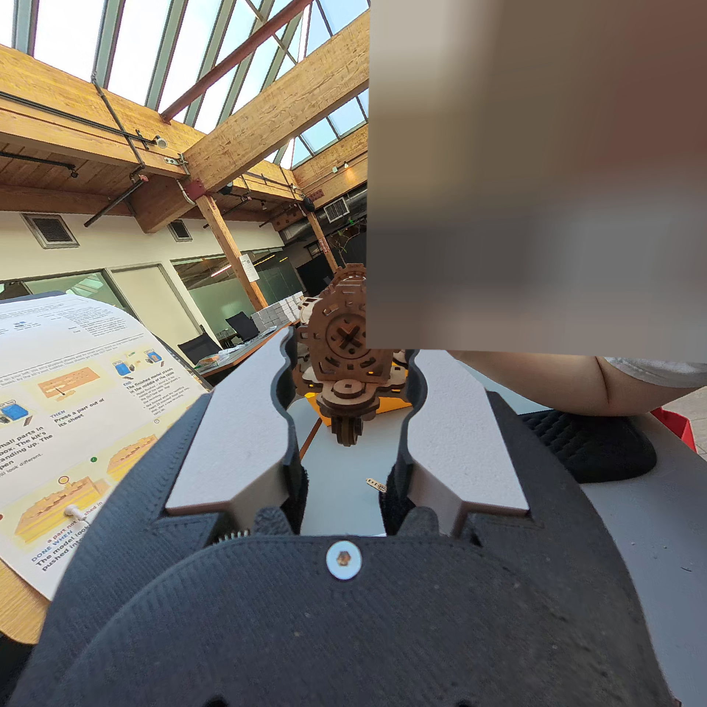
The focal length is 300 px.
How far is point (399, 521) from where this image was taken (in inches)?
14.39

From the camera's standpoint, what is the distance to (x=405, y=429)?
0.080 m

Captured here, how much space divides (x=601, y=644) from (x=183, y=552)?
0.229 ft

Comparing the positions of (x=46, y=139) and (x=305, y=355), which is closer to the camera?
(x=305, y=355)

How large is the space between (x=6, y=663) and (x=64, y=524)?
107.8cm

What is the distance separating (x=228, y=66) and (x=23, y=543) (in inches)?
209.71

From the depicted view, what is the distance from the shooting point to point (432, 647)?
0.041m

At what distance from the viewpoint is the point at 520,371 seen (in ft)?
1.253

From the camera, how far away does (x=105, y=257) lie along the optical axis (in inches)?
166.01

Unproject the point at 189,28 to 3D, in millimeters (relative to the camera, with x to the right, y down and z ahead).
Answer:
(-2248, -4468, 4074)

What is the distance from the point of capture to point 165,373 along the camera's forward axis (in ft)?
1.628

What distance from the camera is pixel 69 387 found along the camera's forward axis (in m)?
0.391

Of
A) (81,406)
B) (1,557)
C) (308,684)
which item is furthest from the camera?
(81,406)

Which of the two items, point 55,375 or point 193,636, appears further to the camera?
point 55,375

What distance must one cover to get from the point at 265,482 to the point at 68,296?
2.271 ft

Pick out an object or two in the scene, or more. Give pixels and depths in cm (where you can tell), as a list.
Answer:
- forearm [535, 382]: 38.4 cm
- grey table [344, 509]: 46.1 cm
- wooden model [346, 344]: 14.0 cm
- yellow box [394, 405]
- wooden stand [348, 389]: 14.2 cm

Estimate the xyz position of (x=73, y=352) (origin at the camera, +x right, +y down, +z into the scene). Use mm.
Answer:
(-397, -1, 420)

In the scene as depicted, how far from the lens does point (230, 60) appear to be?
3.735 m
